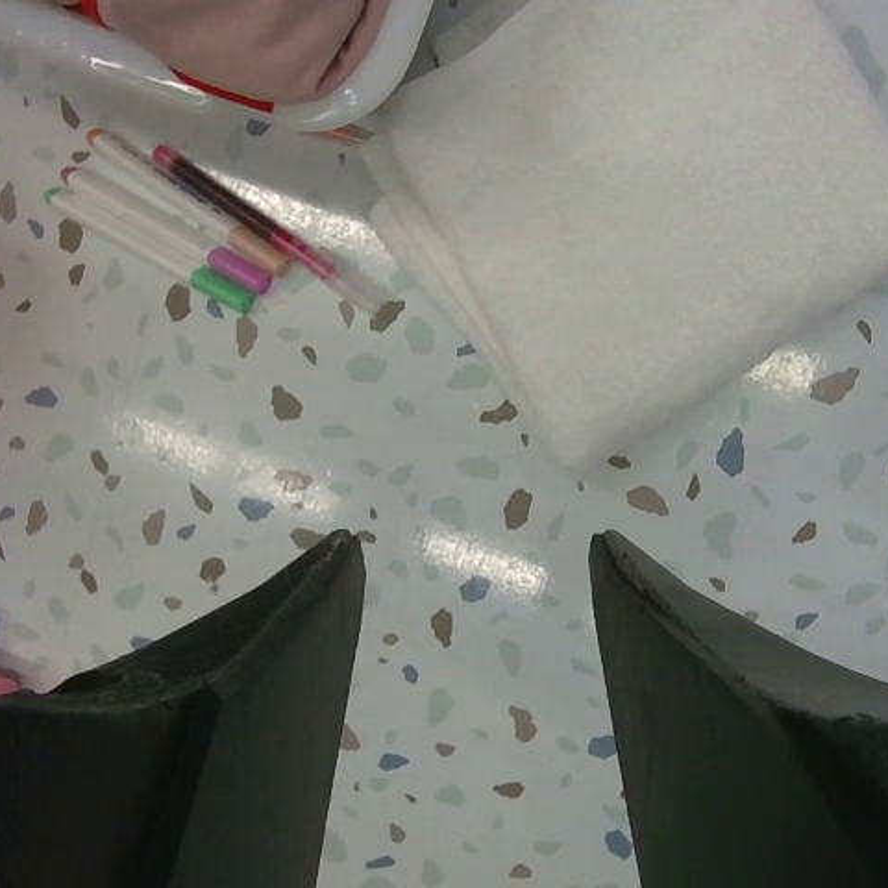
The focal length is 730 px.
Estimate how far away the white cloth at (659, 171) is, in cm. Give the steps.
Real span ~ 19.0 cm
Edge pixels: (450, 314), (843, 47)
Span in pixels = sqrt((843 - 450)**2 + (314 - 47)**2) = 475 px
Distance from the camera = focal length * real span / span in pixels = 730 * 19.0 / 475 = 29.2 cm
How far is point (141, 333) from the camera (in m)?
0.38
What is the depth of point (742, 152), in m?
0.29
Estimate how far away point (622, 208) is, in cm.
30.1
